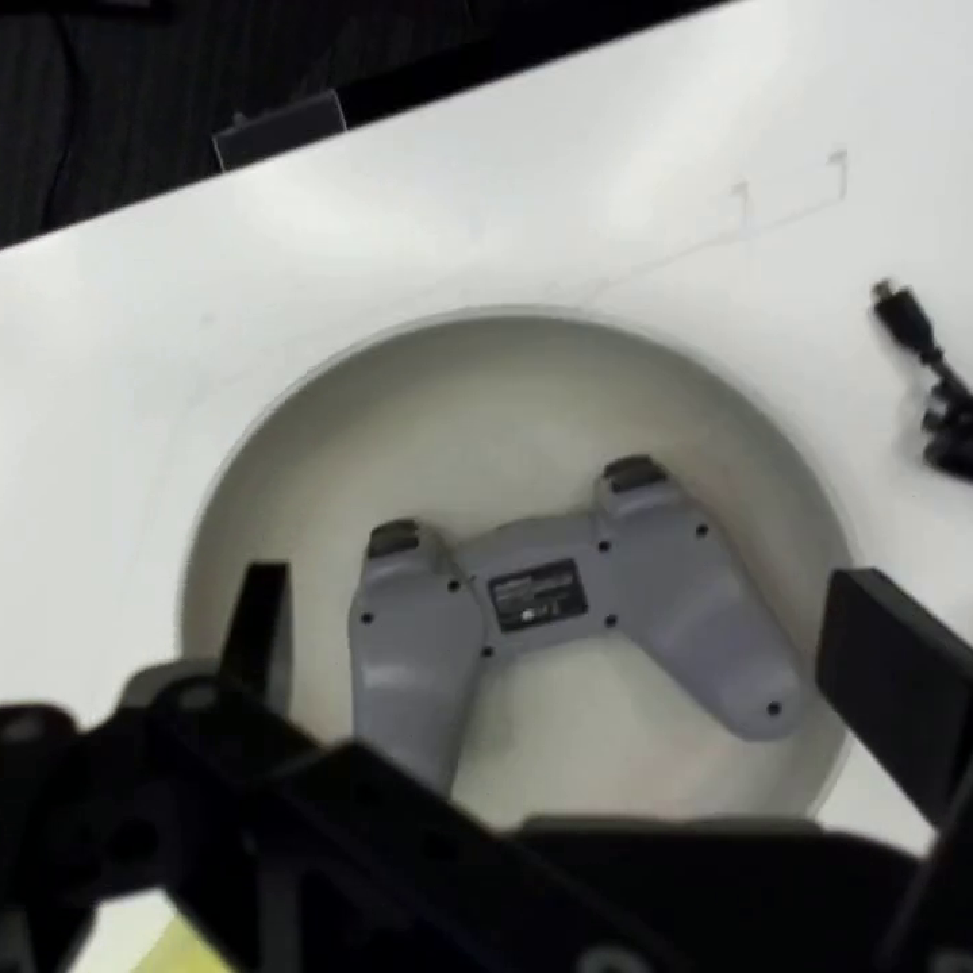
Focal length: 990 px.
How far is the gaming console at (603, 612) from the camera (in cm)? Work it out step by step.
True span ~ 13.1 cm
Edges: (350, 650), (751, 590)
Span in pixels = sqrt((751 - 350)**2 + (650 - 590)**2) = 405 px
Distance from the camera = focal length * true span / span in pixels = 990 * 13.1 / 405 = 32.0 cm
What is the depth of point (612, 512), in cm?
31.8
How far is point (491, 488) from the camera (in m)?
0.357
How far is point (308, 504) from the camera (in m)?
0.355
